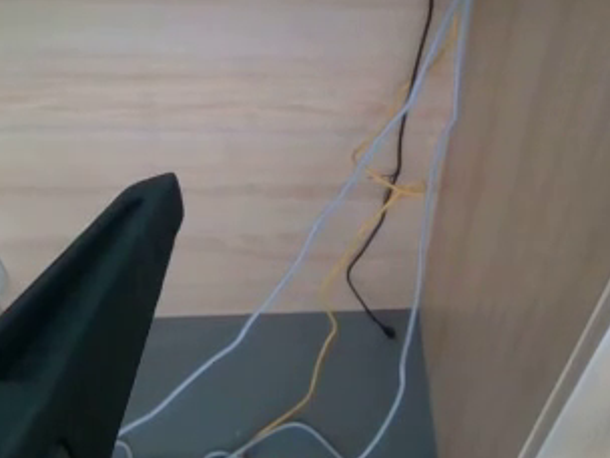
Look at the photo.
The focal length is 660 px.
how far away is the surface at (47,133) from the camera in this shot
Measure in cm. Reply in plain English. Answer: The camera sees the surface at (47,133) at a depth of 90.5 centimeters.
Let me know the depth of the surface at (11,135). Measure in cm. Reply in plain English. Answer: The surface at (11,135) lies at roughly 90.9 centimeters from the camera.
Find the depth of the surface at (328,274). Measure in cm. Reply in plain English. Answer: The distance between the lens and the surface at (328,274) is 111.3 centimeters.
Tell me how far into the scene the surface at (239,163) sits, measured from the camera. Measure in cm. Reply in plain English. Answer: The z-distance from the camera to the surface at (239,163) is 93.8 centimeters.
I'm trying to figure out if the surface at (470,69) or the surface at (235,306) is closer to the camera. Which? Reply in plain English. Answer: Of the surface at (470,69) and the surface at (235,306), the shallower in depth is the surface at (470,69).
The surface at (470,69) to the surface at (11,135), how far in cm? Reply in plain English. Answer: The distance separating the surface at (470,69) and the surface at (11,135) is roughly 59.3 centimeters.
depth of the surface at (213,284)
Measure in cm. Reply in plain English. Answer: Relative to the camera, the surface at (213,284) sits at a depth of 113.7 centimeters.
